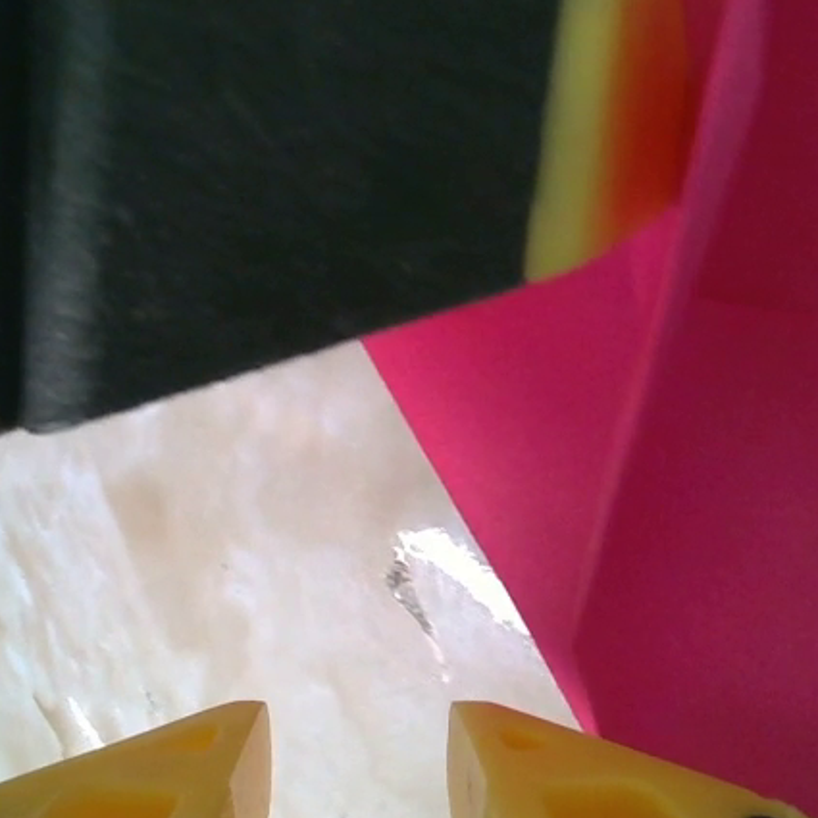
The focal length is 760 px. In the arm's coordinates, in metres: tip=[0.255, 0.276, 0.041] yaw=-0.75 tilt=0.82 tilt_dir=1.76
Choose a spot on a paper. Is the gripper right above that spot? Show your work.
Paper: at (780, 559)
Spot straight below the gripper: (497, 675)
Offset right in the image ~ 0.040 m
Offset up in the image ~ 0.022 m
Image right, in the arm's axes = (cos(yaw), sin(yaw)) = (cos(-0.75), sin(-0.75)) = (0.732, -0.682)
Image up, in the arm's axes = (-sin(yaw), cos(yaw)) = (0.682, 0.732)
Move = offset right * image right + offset up * image up = 0.040 * (0.732, -0.682) + 0.022 * (0.682, 0.732) = (0.044, -0.011) m
Target = tip + move = (0.255, 0.276) + (0.044, -0.011) = (0.299, 0.265) m
Distance to move = sqrt(0.044**2 + (-0.011)**2) = 0.045 m
Lined up (within 0.02 m)? 0.045 >= 0.02, so no
